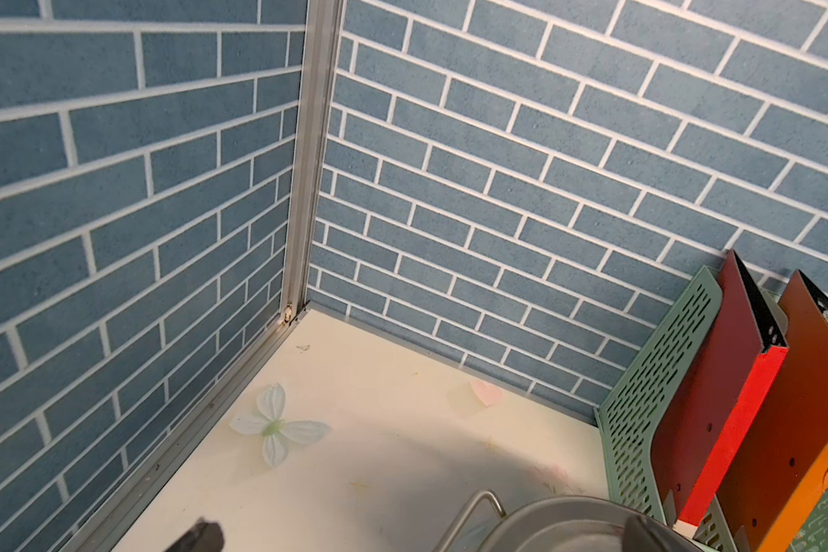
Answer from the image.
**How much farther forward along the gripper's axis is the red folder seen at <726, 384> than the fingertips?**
Looks like 0.258 m.

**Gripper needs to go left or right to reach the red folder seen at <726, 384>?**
I'm going with right.

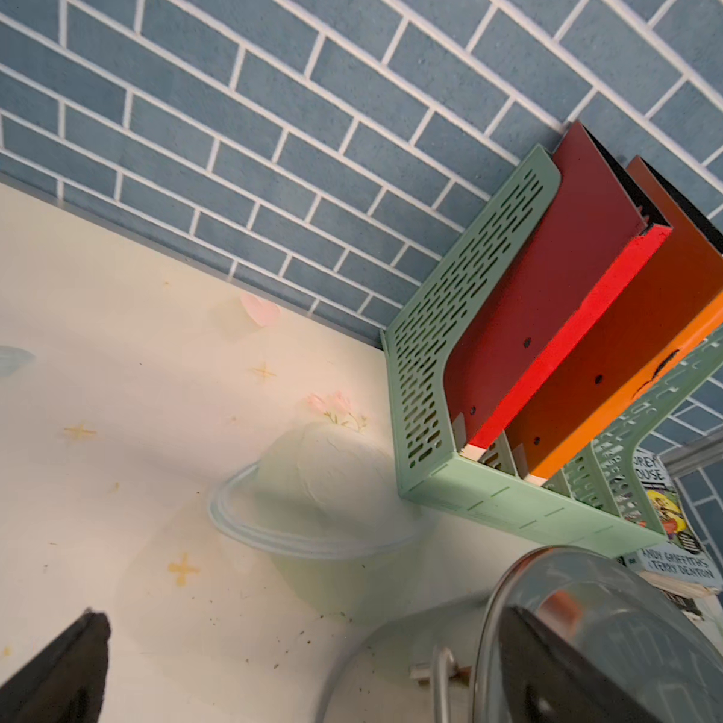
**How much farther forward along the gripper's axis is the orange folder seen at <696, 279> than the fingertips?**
Looks like 0.223 m.

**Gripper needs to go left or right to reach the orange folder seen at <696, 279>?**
I'm going with right.

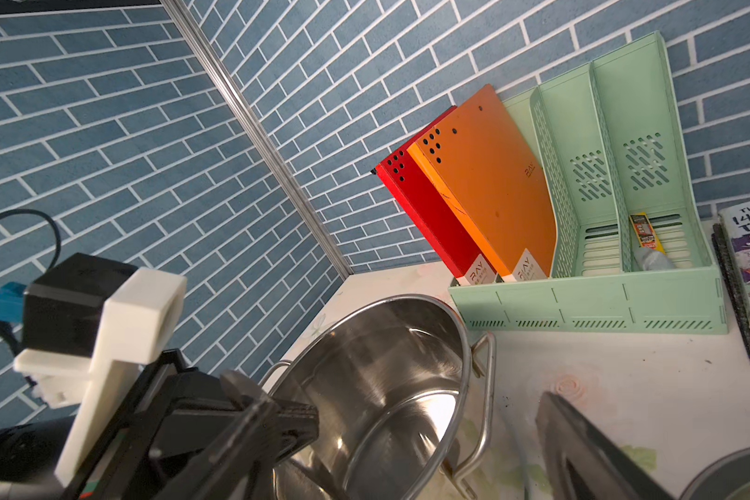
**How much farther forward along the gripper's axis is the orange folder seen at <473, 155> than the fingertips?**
Looks like 0.384 m.

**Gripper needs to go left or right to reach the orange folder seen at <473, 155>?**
I'm going with right.

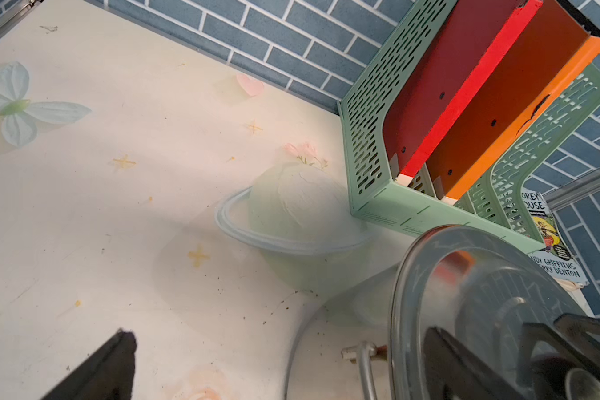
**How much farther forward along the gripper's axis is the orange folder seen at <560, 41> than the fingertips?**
Looks like 0.252 m.

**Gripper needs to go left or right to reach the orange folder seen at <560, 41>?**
I'm going with right.

